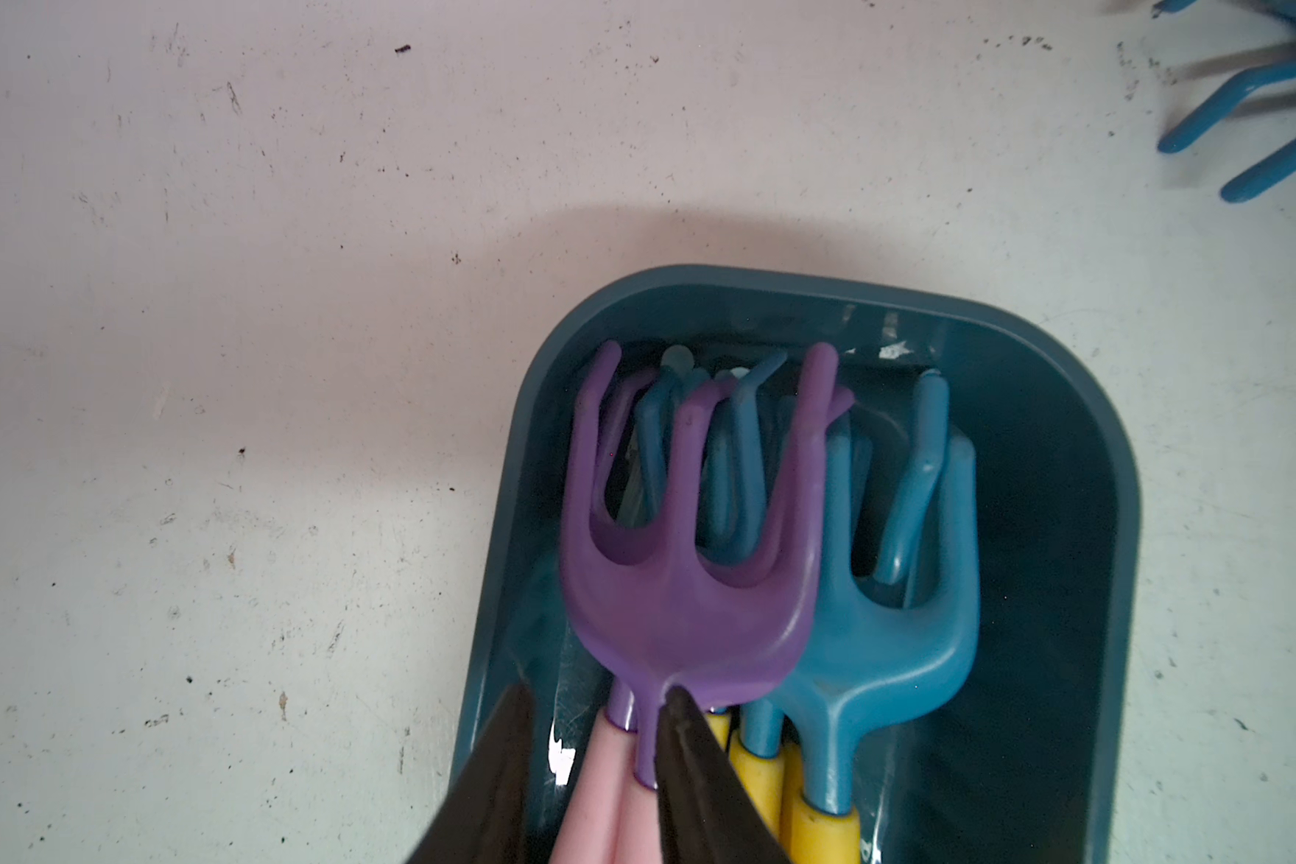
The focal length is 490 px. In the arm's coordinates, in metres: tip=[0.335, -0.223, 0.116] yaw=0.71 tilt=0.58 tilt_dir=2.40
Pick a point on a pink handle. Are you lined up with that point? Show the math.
Pink handle: at (582, 857)
Where the gripper would land: (604, 641)
Error right in the image ≈ -0.007 m
Error up in the image ≈ -0.062 m
Image right, in the arm's axes = (cos(yaw), sin(yaw)) = (cos(0.71), sin(0.71)) = (0.758, 0.652)
Image up, in the arm's axes = (-sin(yaw), cos(yaw)) = (-0.652, 0.758)
Move = error right × image right + error up × image up = -0.007 × (0.758, 0.652) + (-0.062) × (-0.652, 0.758) = (0.035, -0.052) m
New position = tip + move = (0.335, -0.223) + (0.035, -0.052) = (0.370, -0.275) m
Length of the move = √(0.035² + (-0.052)²) = 0.063 m
Lined up (within 0.02 m)? 0.063 ≥ 0.02, so no
